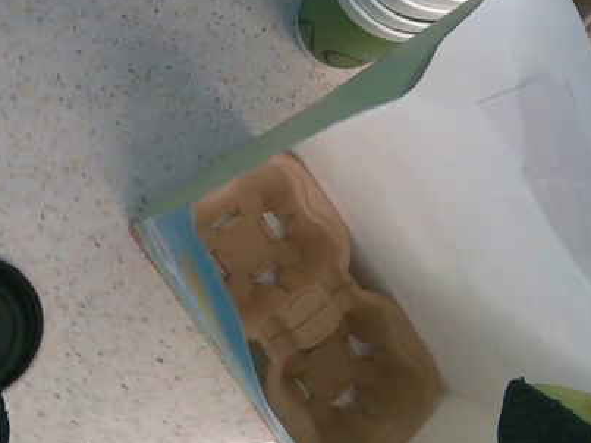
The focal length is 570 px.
the surface at (461,393) distance from the cup carrier near (311,327) (mm): 106
the cup carrier near (311,327) depth value (mm): 357
3D dist the surface at (320,226) to the surface at (206,132) (mm): 101
measured depth of the surface at (206,132) (mm): 385
the surface at (406,285) depth (mm): 351
the surface at (320,226) depth estimate (mm): 370
point-to-point distance the surface at (43,173)–the surface at (333,63) (mm): 207
